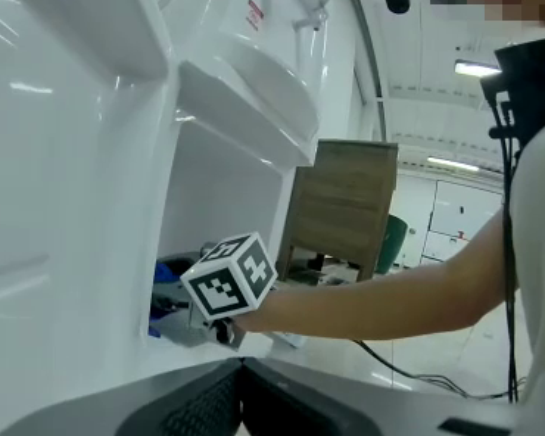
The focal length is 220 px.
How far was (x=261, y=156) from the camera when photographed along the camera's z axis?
0.353 m

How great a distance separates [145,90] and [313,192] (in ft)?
3.345

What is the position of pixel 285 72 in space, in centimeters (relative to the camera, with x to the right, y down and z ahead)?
(1.8, -16.7, 24.1)

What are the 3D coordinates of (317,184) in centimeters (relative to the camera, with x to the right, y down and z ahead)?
(22.2, -16.5, 111.5)

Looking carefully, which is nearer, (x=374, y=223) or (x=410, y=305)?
(x=410, y=305)

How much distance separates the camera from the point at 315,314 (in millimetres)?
243

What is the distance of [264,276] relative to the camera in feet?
0.794

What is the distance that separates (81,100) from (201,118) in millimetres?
146

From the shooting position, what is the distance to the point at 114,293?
14.2 cm

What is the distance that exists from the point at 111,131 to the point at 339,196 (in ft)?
3.372

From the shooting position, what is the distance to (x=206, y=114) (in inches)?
9.39

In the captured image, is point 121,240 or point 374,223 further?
point 374,223

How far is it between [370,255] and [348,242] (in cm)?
11.7

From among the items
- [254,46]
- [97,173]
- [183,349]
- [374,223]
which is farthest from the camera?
[374,223]

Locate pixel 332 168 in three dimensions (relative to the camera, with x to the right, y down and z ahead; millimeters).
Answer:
(290, -241, 1091)

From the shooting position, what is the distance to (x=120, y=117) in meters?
0.139

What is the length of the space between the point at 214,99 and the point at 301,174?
0.952 meters

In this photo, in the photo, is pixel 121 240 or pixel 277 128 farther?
pixel 277 128

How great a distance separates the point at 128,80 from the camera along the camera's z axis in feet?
0.443

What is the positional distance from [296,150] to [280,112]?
0.083 meters

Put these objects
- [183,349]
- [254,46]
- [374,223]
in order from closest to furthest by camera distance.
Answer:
[254,46] → [183,349] → [374,223]

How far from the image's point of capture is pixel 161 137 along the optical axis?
6.62 inches

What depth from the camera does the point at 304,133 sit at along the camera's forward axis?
348mm
